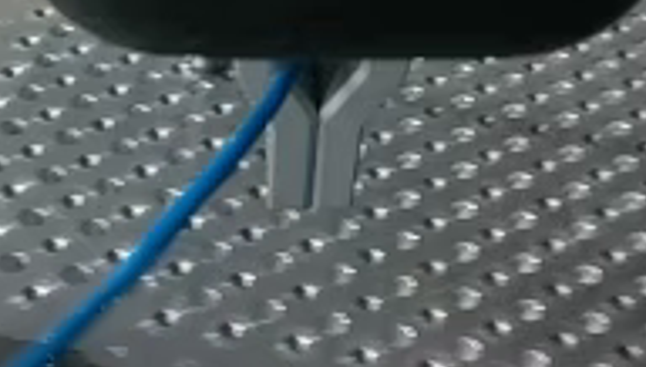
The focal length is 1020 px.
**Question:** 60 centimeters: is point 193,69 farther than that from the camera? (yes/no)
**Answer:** no

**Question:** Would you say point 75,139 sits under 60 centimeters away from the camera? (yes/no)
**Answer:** yes

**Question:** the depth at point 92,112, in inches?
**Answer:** 14.4 inches

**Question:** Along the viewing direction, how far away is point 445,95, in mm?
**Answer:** 404 millimeters

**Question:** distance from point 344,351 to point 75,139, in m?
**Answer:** 0.124 meters

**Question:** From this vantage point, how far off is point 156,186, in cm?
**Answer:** 34.3 centimeters

